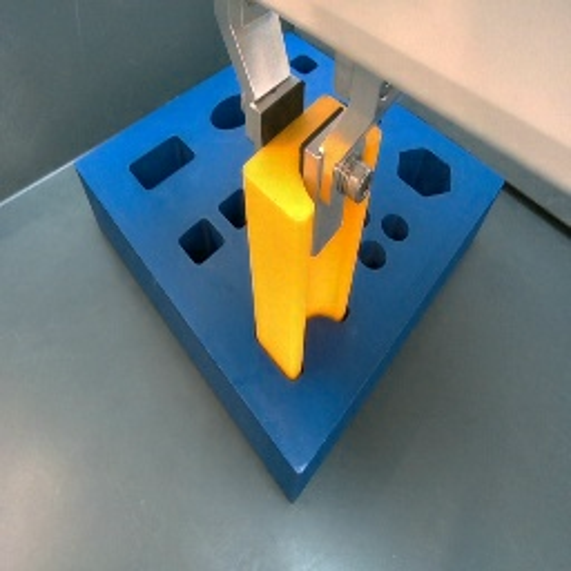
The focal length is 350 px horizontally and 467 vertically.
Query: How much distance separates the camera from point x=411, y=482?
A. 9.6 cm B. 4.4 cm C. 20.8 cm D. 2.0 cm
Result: C.
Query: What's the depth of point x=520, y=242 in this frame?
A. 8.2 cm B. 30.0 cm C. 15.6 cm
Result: B.
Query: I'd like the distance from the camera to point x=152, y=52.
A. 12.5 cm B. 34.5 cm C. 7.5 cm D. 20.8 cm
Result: B.
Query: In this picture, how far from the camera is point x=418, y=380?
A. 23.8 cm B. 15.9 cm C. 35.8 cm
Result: A.
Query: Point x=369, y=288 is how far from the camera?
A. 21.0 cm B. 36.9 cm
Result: A.
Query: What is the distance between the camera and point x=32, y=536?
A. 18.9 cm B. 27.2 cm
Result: A.
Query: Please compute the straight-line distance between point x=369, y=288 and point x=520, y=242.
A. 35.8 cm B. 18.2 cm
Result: B.
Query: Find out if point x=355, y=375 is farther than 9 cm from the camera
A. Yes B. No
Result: A.
